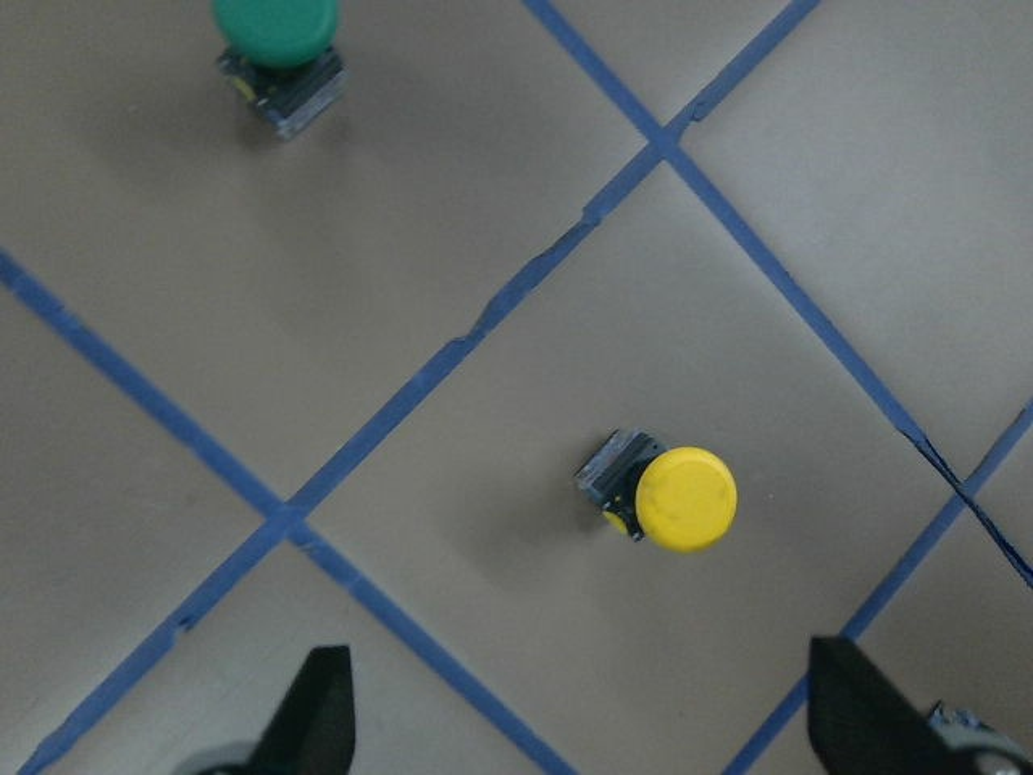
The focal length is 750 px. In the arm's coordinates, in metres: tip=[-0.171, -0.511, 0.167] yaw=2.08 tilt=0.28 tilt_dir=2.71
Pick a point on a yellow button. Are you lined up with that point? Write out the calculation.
Yellow button: pixel (686, 496)
Spot straight below the gripper: (461, 541)
Error right in the picture ≈ 0.070 m
Error up in the picture ≈ 0.024 m
Picture right, in the arm's axes = (cos(yaw), sin(yaw)) = (cos(2.08), sin(2.08)) = (-0.487, 0.873)
Picture up, in the arm's axes = (-sin(yaw), cos(yaw)) = (-0.873, -0.487)
Move = error right × picture right + error up × picture up = 0.070 × (-0.487, 0.873) + 0.024 × (-0.873, -0.487) = (-0.055, 0.049) m
Target = tip + move = (-0.171, -0.511) + (-0.055, 0.049) = (-0.226, -0.462) m
Length of the move = √((-0.055)² + 0.049²) = 0.074 m
Lined up (within 0.02 m)? 0.074 ≥ 0.02, so no
